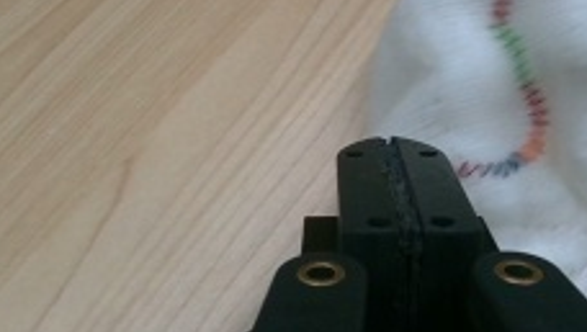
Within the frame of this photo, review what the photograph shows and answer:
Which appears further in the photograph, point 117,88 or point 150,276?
point 117,88

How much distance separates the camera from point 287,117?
16.9 centimetres

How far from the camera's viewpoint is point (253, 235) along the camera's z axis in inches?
5.95

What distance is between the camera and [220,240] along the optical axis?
0.499 feet

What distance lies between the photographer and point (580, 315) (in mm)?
65

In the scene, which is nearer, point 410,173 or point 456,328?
point 456,328

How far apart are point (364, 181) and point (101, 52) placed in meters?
0.126

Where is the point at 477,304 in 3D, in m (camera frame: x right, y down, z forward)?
(0.025, 0.019, 0.073)

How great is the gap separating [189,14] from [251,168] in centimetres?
6.7

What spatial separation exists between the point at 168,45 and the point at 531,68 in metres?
0.119

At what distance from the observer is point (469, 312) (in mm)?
76

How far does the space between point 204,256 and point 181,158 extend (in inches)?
1.29

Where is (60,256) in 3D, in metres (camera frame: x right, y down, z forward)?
(-0.063, 0.025, 0.159)

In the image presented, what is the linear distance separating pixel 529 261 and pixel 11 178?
153mm

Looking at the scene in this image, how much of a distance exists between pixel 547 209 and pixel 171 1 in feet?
0.475

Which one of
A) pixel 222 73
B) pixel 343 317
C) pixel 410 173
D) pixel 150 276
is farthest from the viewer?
pixel 222 73

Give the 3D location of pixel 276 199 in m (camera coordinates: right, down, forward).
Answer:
(-0.004, 0.009, 0.155)

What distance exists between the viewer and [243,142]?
6.56 inches

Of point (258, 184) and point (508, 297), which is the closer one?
point (508, 297)

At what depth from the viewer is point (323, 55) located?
7.02 inches

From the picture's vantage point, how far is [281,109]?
17.0 cm

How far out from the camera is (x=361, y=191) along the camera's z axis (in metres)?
0.099

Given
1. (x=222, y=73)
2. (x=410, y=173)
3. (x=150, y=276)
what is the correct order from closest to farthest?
(x=410, y=173) < (x=150, y=276) < (x=222, y=73)
